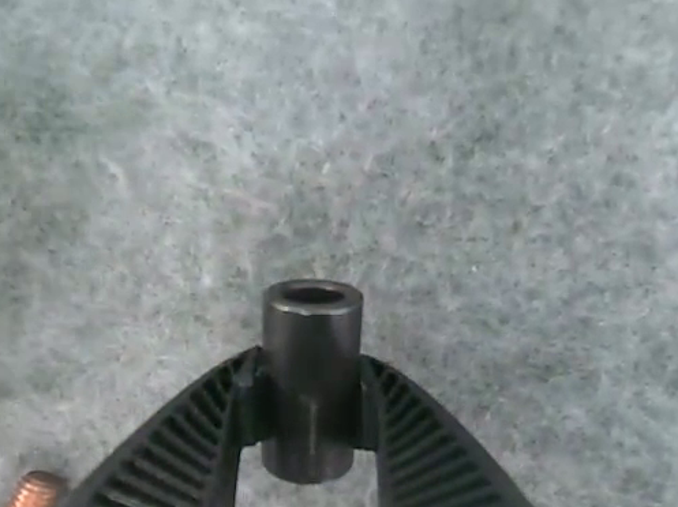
The dark sleeve at (314, 319) is how far from the camera? Write numbers in words. Eleven centimetres
What's the z-distance of pixel (36, 498) from the camera? Write numbers in words. Fourteen centimetres
At what distance from the camera does pixel (662, 22) appear? Write numbers in words. Fourteen centimetres
